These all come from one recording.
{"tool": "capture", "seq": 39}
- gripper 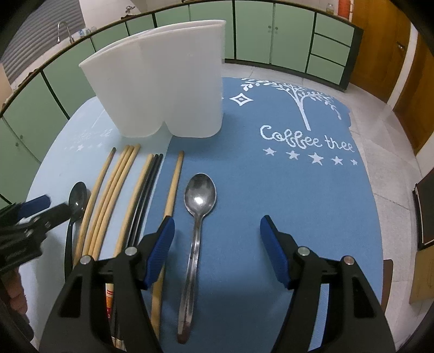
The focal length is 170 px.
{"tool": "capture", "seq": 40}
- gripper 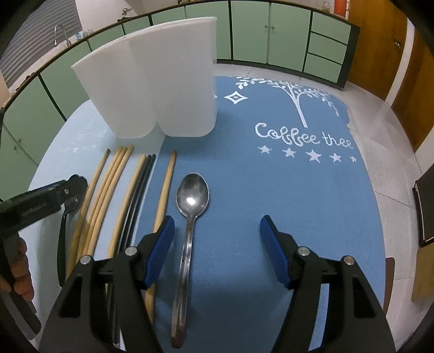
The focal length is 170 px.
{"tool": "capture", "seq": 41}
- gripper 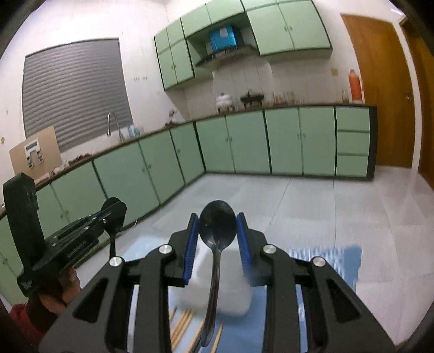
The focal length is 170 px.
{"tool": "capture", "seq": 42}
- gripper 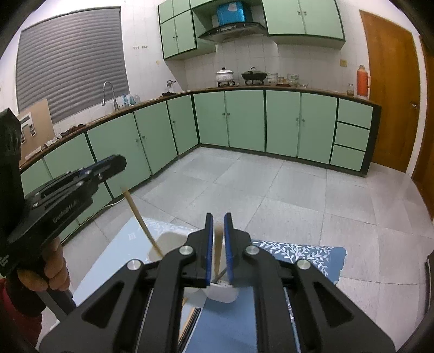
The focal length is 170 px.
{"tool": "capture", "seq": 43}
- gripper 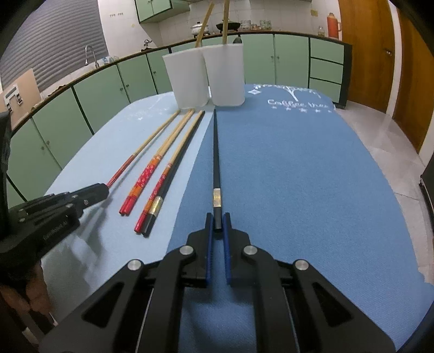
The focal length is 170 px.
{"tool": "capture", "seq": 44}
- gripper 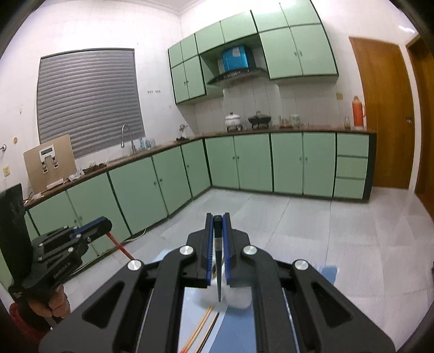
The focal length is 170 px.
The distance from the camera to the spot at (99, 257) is 119.7 centimetres.
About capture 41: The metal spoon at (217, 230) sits 10.4 centimetres from the camera.
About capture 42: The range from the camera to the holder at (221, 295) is 22.4 centimetres.
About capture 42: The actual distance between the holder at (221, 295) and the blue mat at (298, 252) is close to 20.7 centimetres.
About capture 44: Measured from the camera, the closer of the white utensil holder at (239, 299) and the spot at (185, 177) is the white utensil holder at (239, 299).
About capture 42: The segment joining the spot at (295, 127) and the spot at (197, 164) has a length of 112.0 centimetres.
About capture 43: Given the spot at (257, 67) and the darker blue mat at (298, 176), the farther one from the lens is the spot at (257, 67).
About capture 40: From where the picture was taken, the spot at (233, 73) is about 132.7 centimetres away.
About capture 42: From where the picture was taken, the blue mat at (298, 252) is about 32.4 centimetres away.
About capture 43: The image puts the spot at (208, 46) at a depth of 21.8 centimetres.
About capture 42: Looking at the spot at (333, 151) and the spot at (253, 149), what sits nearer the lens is the spot at (333, 151).
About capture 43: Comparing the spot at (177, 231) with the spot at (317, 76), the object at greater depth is the spot at (317, 76).
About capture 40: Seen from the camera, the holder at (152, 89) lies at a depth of 13.7 centimetres.
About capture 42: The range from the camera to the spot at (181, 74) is 228.5 centimetres.
